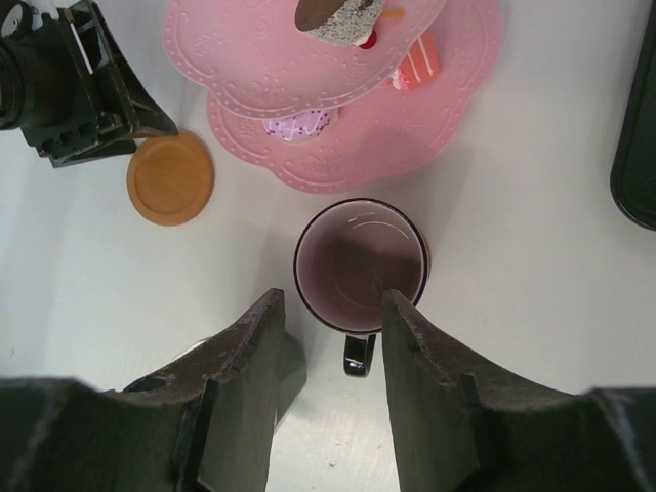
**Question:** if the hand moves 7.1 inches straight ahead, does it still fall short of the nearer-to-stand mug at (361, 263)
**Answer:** no

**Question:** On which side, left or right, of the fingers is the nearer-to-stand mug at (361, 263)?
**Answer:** right

